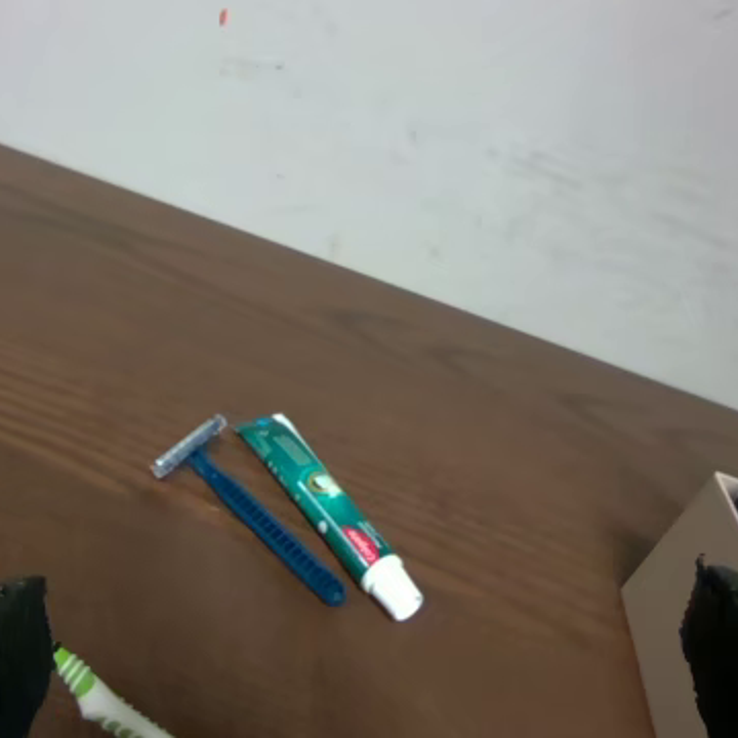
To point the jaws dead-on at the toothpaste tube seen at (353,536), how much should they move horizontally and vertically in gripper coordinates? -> Shift 1 mm left and 138 mm down.
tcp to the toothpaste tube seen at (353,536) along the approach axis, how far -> Around 180 mm forward.
